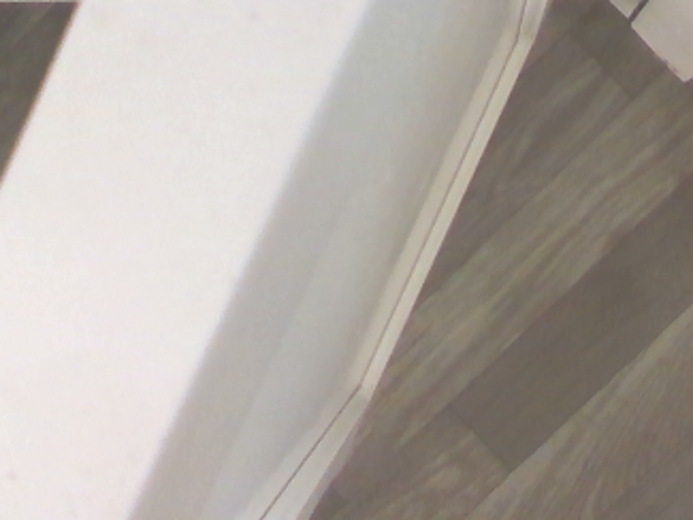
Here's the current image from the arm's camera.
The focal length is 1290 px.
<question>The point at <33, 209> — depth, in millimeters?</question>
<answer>Roughly 99 millimeters</answer>
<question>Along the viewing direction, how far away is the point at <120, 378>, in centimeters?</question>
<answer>Roughly 9.9 centimeters</answer>
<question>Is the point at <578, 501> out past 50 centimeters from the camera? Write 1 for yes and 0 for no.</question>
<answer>1</answer>
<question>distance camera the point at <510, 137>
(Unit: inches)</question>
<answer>Roughly 33.8 inches</answer>
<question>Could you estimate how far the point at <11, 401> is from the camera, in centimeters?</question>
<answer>Roughly 10.0 centimeters</answer>
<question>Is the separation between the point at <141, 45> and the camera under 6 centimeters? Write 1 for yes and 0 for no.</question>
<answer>0</answer>
